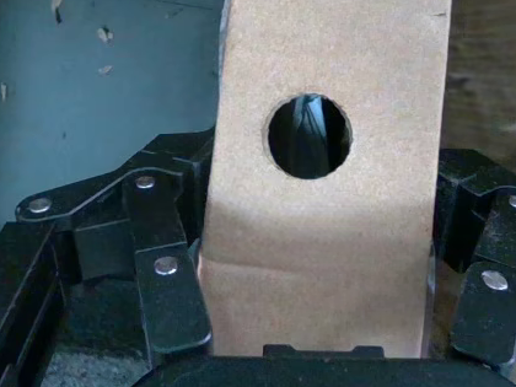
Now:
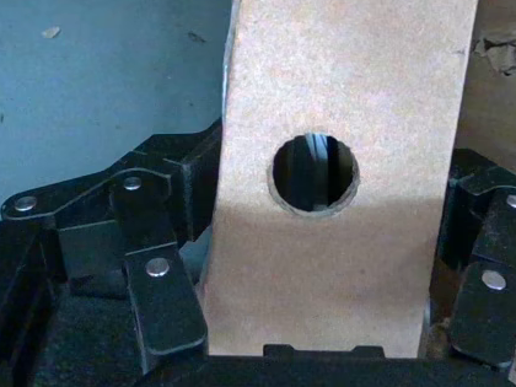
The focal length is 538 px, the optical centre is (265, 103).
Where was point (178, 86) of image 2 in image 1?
[200, 113]
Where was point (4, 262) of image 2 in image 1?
on the gripper
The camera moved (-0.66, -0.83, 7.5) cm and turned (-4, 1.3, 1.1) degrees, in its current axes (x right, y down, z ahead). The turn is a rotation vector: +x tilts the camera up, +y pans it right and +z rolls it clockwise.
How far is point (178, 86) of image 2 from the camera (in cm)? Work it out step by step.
In image 1: (200, 113)
Lens distortion: small
Corrected for the turn = (200, 113) rotated by (4, -1.3, -1.1) degrees = (187, 77)
Disparity in x = 187 - 178 = 9 px, too small to triangulate
Estimated depth ≈ 26.1 cm
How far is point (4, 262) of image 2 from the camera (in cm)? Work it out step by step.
In image 1: it moves with the camera, so can't triangulate
Estimated depth ≈ 9.0 cm
